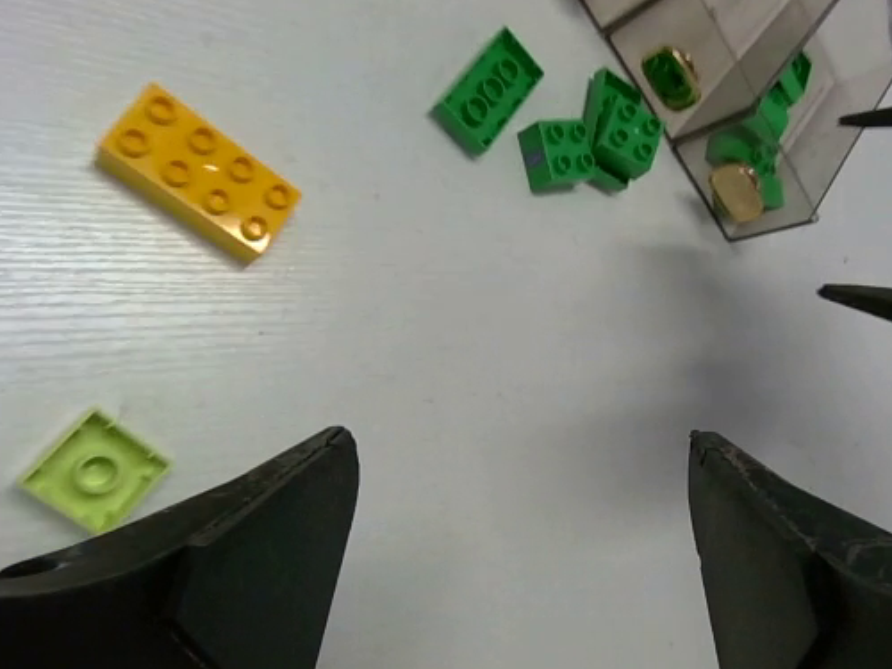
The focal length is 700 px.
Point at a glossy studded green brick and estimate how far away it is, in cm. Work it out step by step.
Position in the image: (552, 145)
Edge pixels: (548, 119), (565, 187)
Span in the image = √((565 − 548)² + (187 − 119)²) = 70 px
Physical span ≈ 3.5 cm
Depth = focal length × physical span / span in the image = 700 × 3.5 / 70 = 35.0 cm
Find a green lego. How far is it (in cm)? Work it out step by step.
Position in the image: (97, 475)
Edge pixels: (58, 442), (133, 508)
Span in the image = √((133 − 58)² + (508 − 442)²) = 100 px
Physical span ≈ 3.1 cm
Depth = focal length × physical span / span in the image = 700 × 3.1 / 100 = 21.7 cm
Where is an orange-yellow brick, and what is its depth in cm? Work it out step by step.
Position in the image: (163, 150)
Edge pixels: (172, 211), (226, 138)
Span in the image = √((226 − 172)² + (211 − 138)²) = 91 px
Physical span ≈ 3.4 cm
Depth = focal length × physical span / span in the image = 700 × 3.4 / 91 = 26.2 cm
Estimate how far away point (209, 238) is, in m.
0.27
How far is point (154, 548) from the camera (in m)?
0.08
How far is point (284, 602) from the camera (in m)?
0.11
